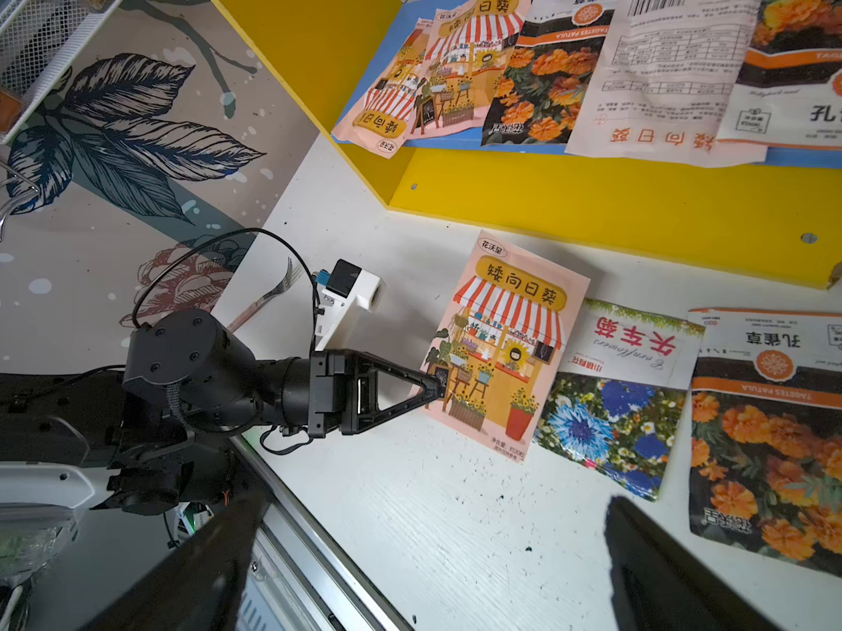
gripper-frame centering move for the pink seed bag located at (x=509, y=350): Right 0.08m, then down 0.09m.
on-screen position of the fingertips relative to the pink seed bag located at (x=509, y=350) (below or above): Below.
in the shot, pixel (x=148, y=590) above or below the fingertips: Below.
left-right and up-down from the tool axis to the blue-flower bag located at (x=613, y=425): Right 0.17m, then down 0.14m.
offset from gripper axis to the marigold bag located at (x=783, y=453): Right 0.26m, then down 0.12m.
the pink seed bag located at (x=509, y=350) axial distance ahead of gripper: 0.22m.
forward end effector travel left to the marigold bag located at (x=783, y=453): 0.13m.
